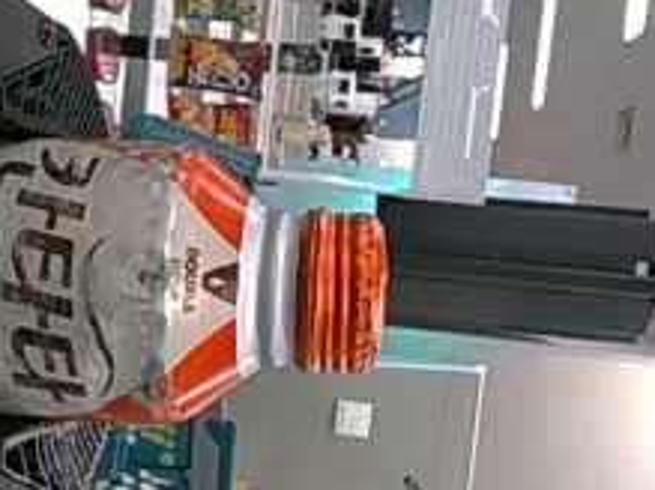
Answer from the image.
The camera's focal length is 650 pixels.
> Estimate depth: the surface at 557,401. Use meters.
Roughly 2.256 meters.
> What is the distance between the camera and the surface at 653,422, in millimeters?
Roughly 2242 millimeters.
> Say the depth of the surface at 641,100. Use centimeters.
Roughly 395.4 centimeters.
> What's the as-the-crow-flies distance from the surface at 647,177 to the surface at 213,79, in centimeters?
Roughly 294.6 centimeters.
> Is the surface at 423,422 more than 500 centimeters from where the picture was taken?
No.
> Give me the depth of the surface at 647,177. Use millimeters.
Roughly 3693 millimeters.
